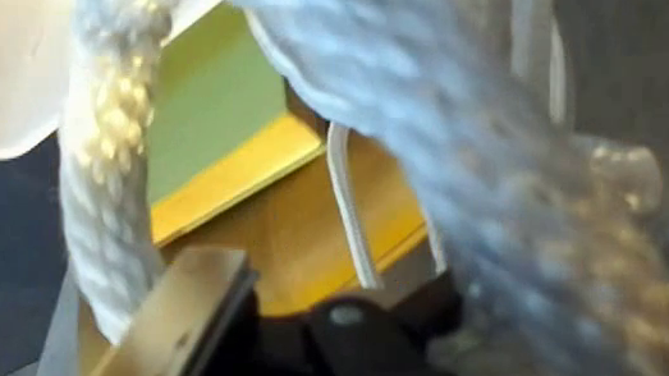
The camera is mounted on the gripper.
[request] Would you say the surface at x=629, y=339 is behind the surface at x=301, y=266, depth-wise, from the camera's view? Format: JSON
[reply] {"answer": false}
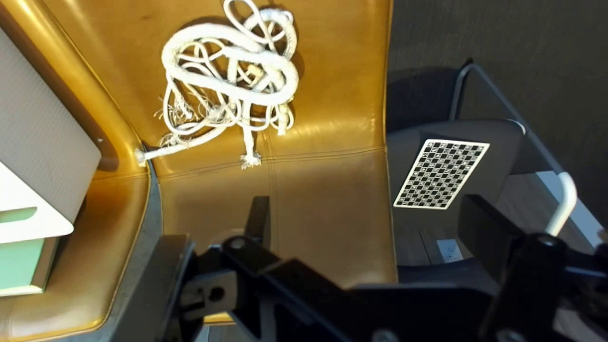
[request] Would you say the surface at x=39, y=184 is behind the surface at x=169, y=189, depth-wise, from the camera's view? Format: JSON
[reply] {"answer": false}
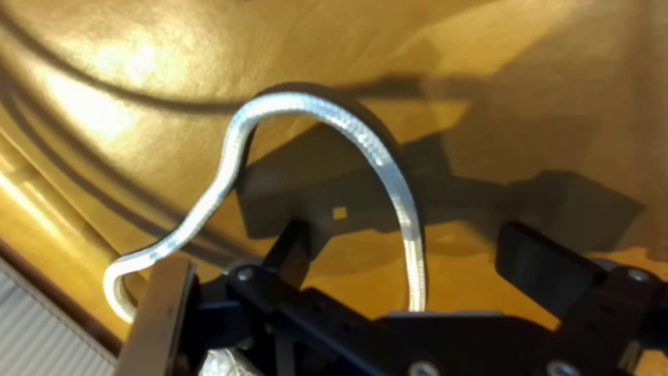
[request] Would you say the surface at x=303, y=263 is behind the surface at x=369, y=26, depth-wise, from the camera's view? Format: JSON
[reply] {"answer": true}
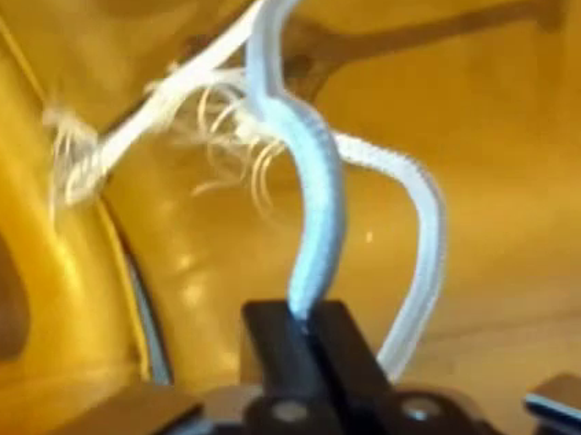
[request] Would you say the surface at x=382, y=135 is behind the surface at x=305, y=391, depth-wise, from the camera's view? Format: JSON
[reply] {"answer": true}
